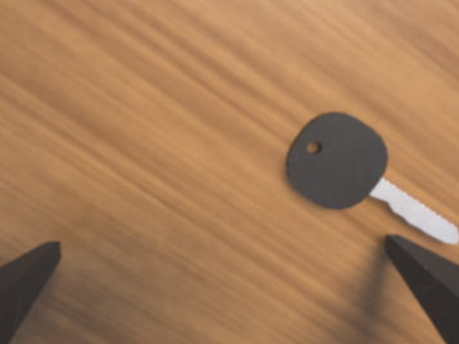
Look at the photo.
Aiming the tool tip at the key without moving forward requires 0.04 meters right and 0.02 meters up.
